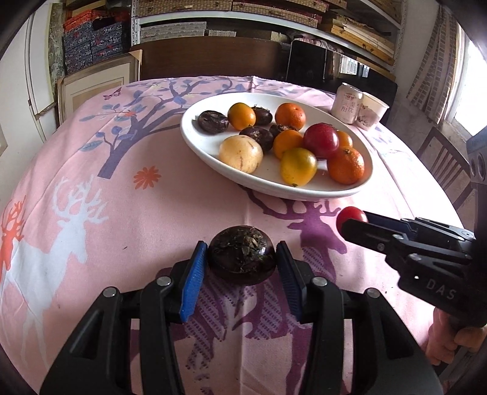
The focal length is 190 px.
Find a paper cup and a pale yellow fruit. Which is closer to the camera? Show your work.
Paper cup: at (373, 110), depth ~ 31.3 cm
Pale yellow fruit: at (240, 152), depth ~ 16.2 cm
Depths: 16.2 < 31.3
Closer to the camera: pale yellow fruit
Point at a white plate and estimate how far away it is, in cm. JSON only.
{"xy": [257, 181], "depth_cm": 14.2}
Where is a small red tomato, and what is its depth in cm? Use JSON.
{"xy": [350, 211], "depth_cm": 13.6}
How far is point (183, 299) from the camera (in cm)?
6.9
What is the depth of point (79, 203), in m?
0.145
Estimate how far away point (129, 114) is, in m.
0.280
